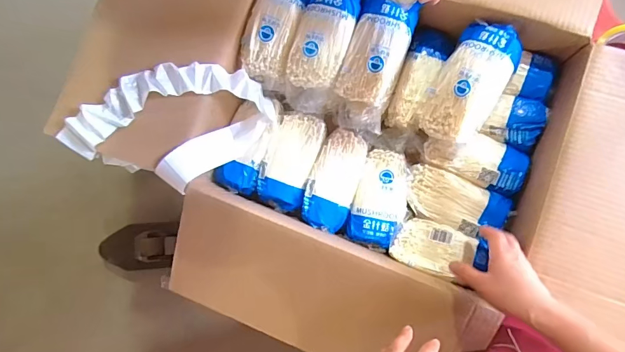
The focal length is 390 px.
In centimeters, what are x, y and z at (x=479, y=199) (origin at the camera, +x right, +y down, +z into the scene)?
(25.1, 3.6, 58.2)

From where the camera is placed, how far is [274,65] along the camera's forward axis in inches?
23.56

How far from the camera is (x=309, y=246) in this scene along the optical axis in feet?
1.803

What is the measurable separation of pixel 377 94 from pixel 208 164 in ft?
0.910

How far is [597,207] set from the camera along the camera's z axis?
0.488 m

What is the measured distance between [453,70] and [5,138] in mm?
1328

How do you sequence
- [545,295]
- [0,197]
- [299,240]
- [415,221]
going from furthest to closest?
[0,197] → [415,221] → [299,240] → [545,295]

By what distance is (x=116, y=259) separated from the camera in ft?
4.347

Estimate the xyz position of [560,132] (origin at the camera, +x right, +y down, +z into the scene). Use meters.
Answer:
(0.335, -0.059, 0.515)

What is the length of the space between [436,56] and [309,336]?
471 mm

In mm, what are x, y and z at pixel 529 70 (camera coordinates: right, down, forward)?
(324, -158, 568)

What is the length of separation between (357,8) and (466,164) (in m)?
0.283

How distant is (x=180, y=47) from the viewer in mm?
622

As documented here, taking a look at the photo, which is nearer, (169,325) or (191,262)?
(191,262)

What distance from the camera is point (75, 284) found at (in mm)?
1526

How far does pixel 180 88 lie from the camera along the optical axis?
55.7 cm

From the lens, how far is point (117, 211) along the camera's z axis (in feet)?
4.889

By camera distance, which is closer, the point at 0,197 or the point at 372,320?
the point at 372,320

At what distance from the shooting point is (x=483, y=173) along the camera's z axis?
0.575m

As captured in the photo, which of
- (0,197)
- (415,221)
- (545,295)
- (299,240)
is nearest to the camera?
(545,295)

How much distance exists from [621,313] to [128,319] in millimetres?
1508

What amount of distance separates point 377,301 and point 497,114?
0.326 m

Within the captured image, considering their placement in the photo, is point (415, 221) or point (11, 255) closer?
point (415, 221)
